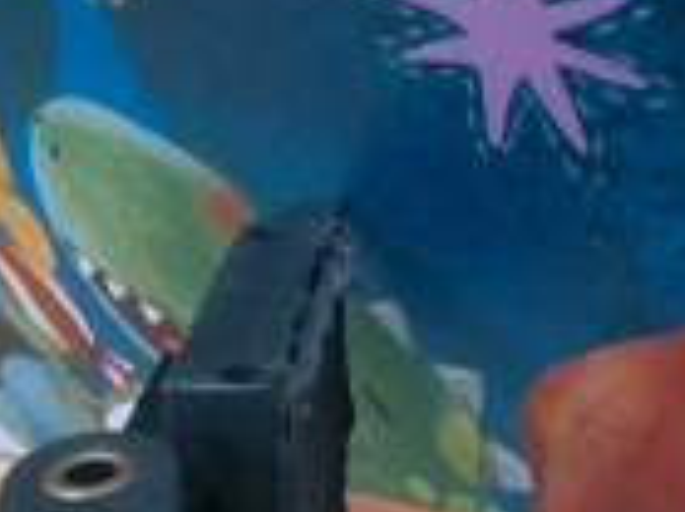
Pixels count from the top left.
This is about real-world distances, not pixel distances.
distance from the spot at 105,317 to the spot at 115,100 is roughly 55 mm
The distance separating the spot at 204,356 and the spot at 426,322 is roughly 30 mm.
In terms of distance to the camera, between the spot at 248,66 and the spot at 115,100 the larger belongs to the spot at 115,100.
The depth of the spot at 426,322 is 100 mm.
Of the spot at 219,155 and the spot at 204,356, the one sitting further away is the spot at 219,155.
